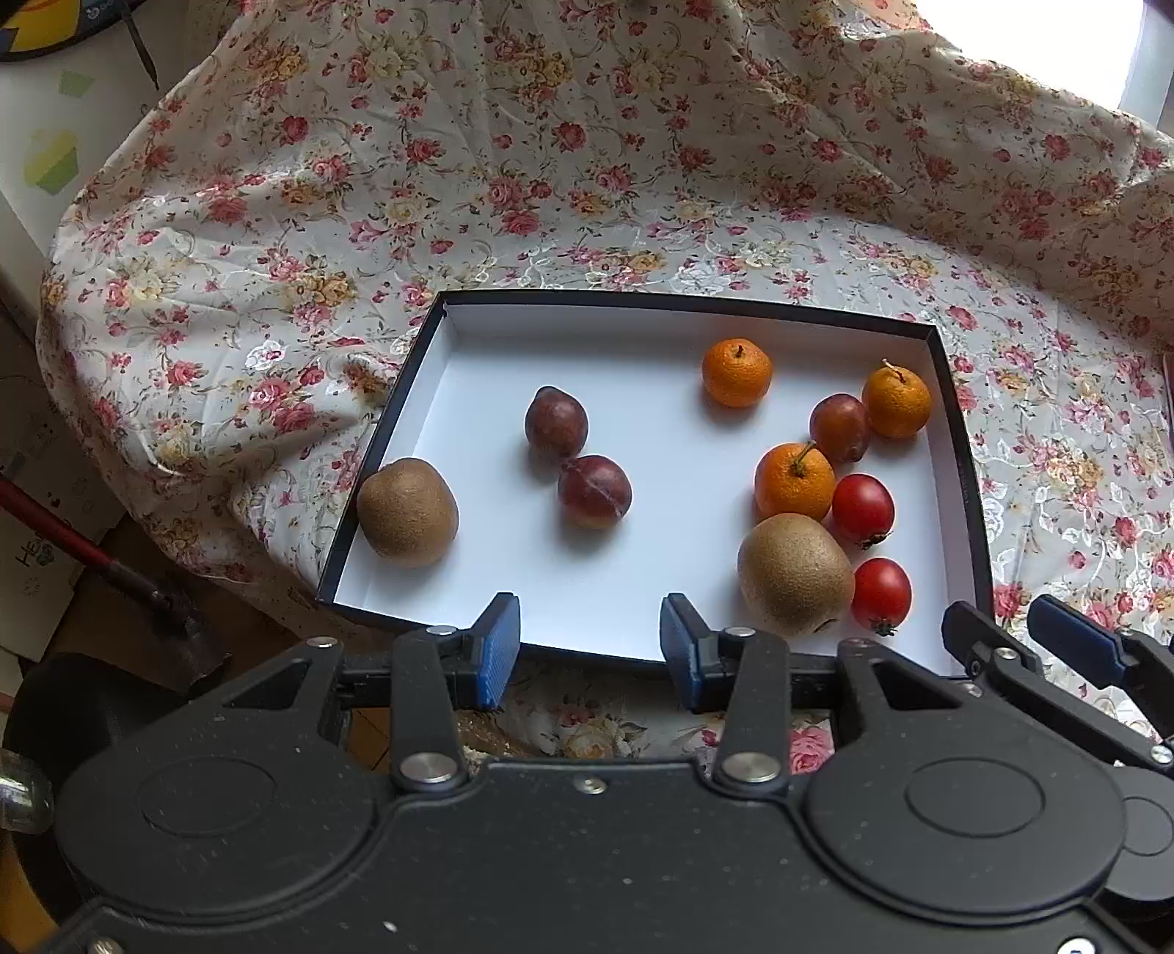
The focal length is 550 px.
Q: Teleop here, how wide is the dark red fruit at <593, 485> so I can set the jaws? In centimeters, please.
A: about 3.7 centimeters
